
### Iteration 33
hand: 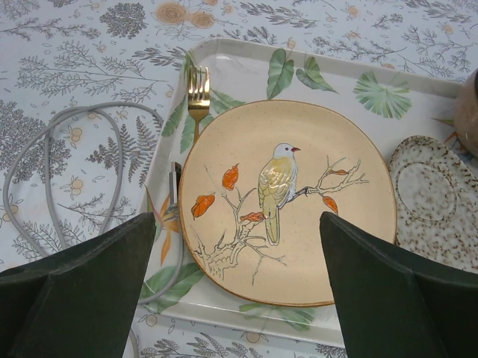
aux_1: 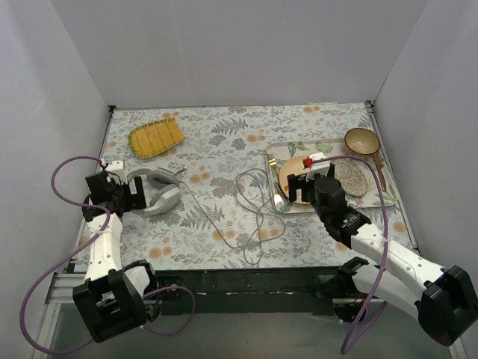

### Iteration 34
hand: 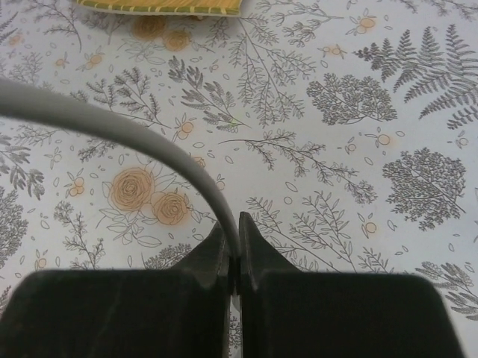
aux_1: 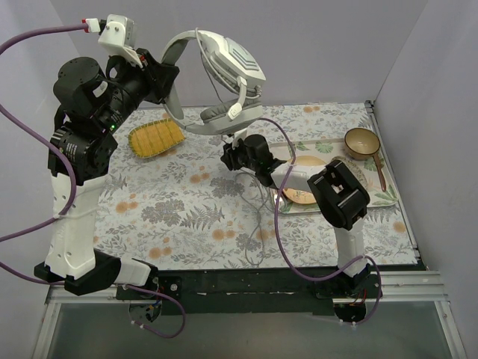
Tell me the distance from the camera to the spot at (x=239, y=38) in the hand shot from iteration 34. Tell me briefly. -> Roughly 29 centimeters from the viewpoint.
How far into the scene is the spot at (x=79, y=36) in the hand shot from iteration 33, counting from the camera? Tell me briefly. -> 36 centimeters, roughly.
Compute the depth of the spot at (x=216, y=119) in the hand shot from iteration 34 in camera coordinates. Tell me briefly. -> Approximately 26 centimeters.
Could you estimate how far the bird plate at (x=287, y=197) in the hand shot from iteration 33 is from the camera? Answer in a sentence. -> The depth is 29 centimeters.
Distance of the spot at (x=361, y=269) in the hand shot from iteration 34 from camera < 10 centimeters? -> No.
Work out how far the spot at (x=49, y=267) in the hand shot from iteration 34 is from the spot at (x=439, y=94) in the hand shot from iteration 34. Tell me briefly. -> Close to 35 centimeters.
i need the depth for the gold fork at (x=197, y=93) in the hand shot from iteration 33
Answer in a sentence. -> I'd say 32 centimeters.
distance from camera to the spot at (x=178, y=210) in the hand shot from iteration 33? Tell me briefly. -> Depth: 26 centimeters.
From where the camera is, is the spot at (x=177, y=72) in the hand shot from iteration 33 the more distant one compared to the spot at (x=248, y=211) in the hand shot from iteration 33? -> Yes.
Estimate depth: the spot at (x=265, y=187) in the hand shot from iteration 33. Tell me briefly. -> Approximately 29 centimeters.
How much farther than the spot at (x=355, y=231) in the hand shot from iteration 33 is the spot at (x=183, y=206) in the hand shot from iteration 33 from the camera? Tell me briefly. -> 15 centimeters, approximately.
